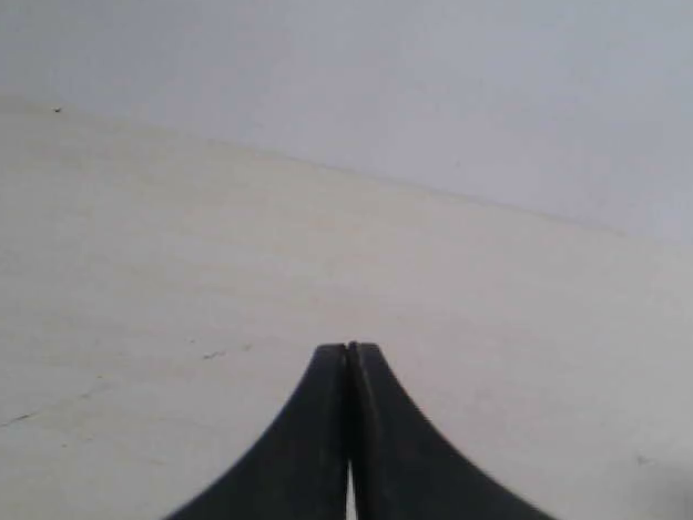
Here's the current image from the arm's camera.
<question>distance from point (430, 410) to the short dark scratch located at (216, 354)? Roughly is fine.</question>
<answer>15 centimeters</answer>
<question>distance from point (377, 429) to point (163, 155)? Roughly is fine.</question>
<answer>57 centimeters</answer>
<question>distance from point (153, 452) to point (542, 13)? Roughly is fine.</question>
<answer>55 centimeters</answer>
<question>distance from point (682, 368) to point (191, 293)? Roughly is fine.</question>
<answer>45 centimeters</answer>
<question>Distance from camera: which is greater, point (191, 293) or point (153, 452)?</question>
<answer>Point (191, 293)</answer>
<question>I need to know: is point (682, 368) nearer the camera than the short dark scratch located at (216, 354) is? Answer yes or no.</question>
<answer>No</answer>
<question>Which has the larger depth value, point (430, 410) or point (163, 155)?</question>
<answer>Point (163, 155)</answer>
